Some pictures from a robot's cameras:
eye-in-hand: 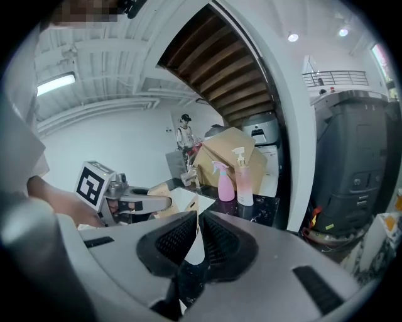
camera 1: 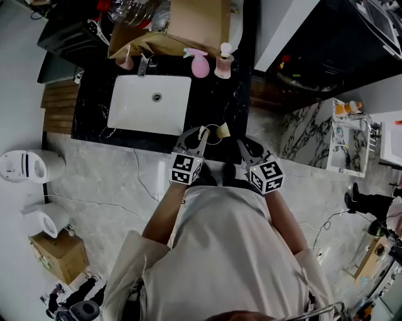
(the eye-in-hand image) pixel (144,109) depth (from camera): 2.3 meters
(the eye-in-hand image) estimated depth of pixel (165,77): 1.6 meters
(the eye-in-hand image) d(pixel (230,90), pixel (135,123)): 2.5 meters
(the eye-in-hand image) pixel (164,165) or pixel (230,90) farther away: pixel (164,165)
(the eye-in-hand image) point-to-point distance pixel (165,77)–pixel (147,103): 0.9 meters
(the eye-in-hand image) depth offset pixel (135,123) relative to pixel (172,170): 0.7 meters
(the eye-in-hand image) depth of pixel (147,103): 2.1 meters
